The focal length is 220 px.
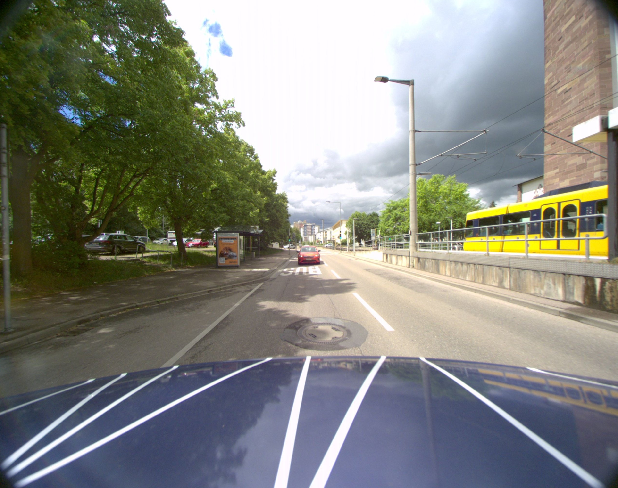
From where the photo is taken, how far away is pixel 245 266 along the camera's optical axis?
1560 centimetres

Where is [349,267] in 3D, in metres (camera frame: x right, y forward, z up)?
(2.66, 14.61, -1.59)

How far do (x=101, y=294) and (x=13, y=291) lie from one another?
210cm

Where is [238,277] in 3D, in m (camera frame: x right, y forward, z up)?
(-3.50, 10.91, -1.63)

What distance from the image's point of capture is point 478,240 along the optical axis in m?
13.9

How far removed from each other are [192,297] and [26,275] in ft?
18.0

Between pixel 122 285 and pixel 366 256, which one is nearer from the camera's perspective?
pixel 122 285

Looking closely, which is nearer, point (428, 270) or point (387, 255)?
point (428, 270)

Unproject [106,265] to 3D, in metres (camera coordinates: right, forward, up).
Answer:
(-9.99, 10.90, -1.06)

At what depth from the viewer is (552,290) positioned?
15.5 feet

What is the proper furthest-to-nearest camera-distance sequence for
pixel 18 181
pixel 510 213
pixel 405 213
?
pixel 405 213 > pixel 510 213 > pixel 18 181

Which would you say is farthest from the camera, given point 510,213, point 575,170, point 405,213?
point 405,213

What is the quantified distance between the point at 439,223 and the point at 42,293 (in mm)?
36029

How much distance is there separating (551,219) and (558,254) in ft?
6.66

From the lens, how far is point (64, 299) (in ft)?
22.0

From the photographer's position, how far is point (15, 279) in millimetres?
6940

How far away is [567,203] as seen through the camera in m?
9.15

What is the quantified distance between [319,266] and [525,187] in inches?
2311

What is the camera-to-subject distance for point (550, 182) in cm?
2041

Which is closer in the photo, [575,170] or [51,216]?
[51,216]

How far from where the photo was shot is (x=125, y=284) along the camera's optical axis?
9.08 m

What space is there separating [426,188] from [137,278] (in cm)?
3813

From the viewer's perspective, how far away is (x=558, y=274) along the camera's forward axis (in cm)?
461
